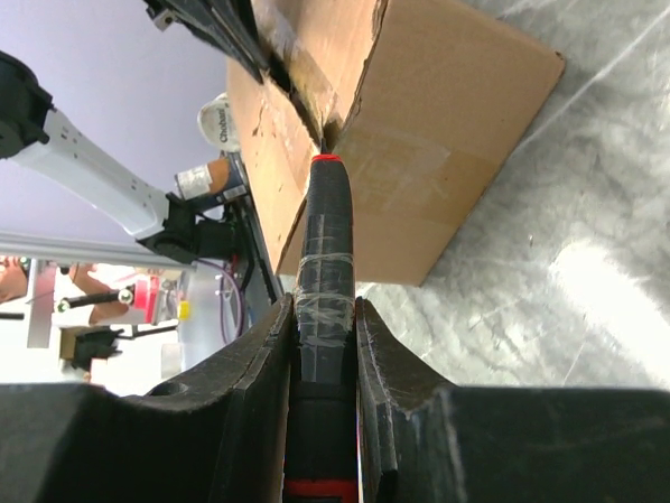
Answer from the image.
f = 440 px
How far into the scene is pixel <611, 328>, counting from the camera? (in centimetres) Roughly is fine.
18
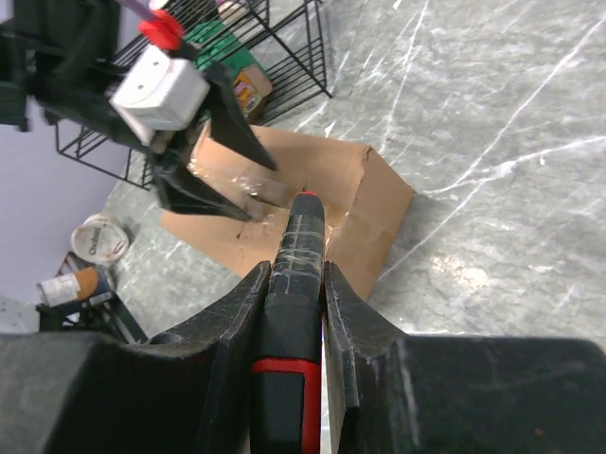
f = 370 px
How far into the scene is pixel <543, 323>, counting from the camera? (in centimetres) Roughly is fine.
31
